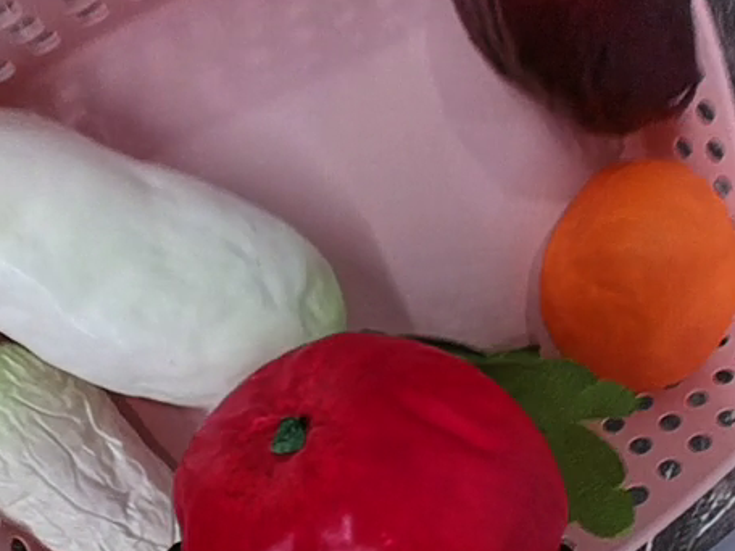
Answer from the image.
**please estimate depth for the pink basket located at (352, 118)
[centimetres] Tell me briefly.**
Roughly 16.9 centimeters.

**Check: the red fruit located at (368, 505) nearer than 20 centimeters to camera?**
yep

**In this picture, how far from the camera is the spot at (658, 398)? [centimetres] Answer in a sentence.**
I'd estimate 18.5 centimeters.

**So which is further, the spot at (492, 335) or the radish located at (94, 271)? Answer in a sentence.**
It's the spot at (492, 335).

